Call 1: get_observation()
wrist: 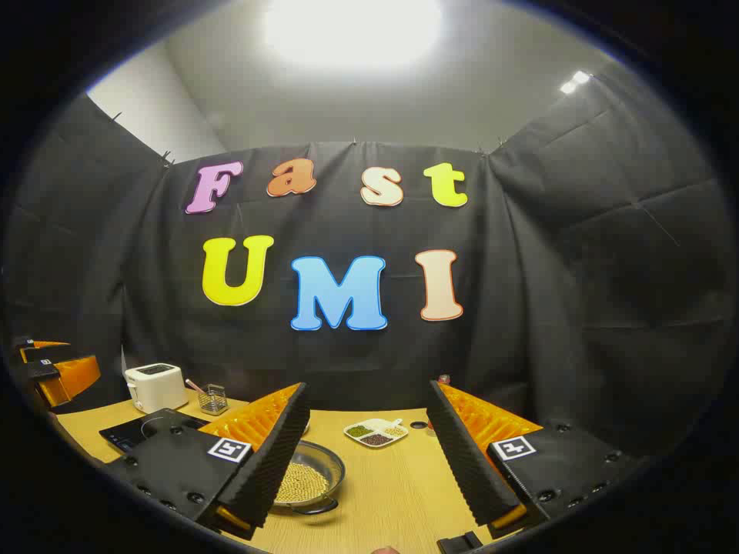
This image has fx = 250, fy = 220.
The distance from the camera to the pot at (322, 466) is 16.2 in.
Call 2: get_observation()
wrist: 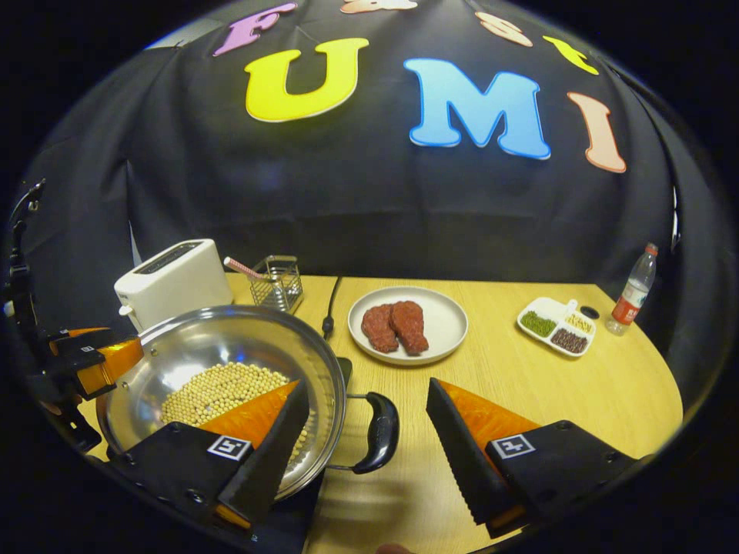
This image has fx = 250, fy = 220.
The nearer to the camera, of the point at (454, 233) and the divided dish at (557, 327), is the divided dish at (557, 327).
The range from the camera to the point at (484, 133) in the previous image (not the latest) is 81.8 in.
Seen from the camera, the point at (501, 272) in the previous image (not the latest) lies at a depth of 34.4 in.
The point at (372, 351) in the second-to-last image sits 34.4 in from the camera.
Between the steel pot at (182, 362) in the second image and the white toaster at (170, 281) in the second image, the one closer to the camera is the steel pot.
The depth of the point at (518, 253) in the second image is 22.1 in.
